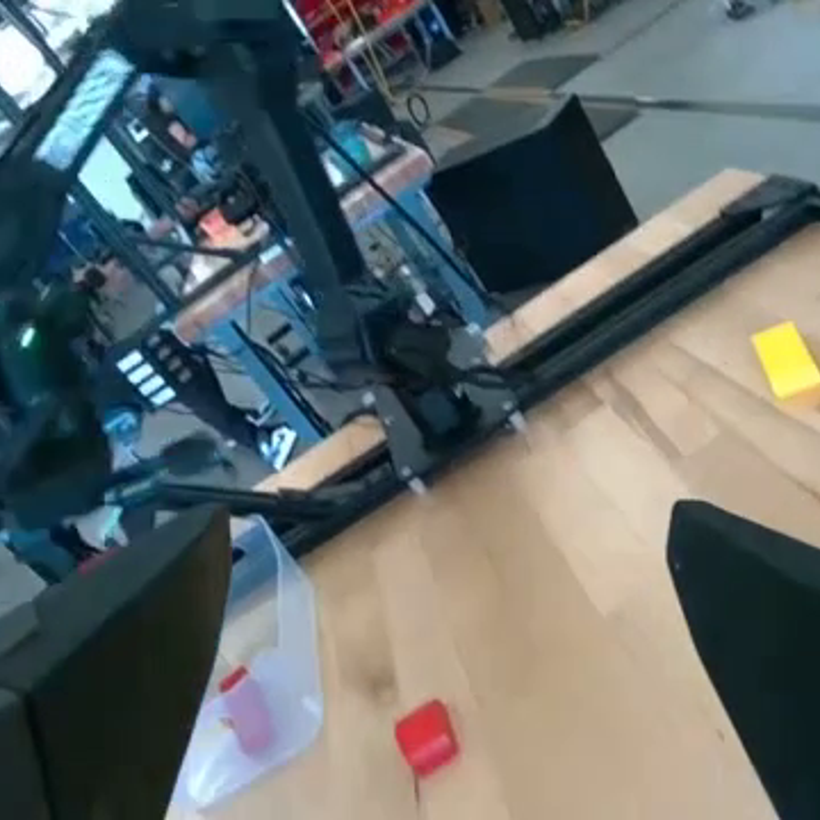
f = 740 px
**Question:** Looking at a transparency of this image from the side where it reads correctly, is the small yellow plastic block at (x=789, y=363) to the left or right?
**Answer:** Right.

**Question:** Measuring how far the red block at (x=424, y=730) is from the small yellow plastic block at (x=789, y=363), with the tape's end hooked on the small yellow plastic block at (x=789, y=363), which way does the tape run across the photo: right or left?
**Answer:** Left.

